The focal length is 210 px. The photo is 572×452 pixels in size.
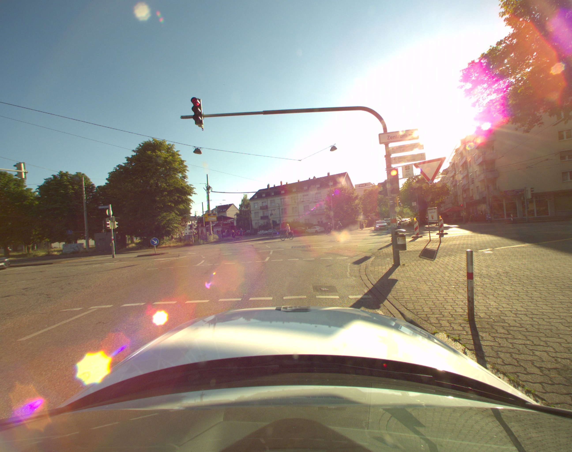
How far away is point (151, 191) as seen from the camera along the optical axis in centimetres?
3432

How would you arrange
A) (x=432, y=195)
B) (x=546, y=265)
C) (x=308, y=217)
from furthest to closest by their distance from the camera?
(x=308, y=217) > (x=432, y=195) > (x=546, y=265)

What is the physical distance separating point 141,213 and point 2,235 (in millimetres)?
26075

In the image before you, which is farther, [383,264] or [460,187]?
[460,187]

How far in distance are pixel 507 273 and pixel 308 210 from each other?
65711mm

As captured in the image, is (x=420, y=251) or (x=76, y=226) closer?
(x=420, y=251)

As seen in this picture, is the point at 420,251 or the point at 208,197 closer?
the point at 420,251

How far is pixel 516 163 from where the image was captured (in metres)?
30.7

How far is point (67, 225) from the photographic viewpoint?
36001 millimetres

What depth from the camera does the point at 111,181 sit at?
2686 centimetres

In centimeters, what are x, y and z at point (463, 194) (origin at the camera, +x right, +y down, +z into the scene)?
(3998, -697, 4942)

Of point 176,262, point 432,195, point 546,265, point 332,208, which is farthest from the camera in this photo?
point 332,208

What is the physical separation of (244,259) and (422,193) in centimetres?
4195

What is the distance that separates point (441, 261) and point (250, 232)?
2428 inches

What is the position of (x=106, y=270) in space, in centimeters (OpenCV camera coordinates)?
(-895, 221, 1044)

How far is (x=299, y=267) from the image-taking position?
301 inches

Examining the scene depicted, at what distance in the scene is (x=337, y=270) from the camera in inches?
273

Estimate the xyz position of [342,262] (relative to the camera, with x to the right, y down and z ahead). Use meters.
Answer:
(2.01, 1.44, 8.15)

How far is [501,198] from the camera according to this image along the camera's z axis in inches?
1248

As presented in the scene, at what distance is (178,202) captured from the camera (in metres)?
31.8

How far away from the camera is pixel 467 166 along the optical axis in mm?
44159

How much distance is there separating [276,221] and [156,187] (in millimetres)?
36469

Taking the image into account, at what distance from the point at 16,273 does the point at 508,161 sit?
5270cm
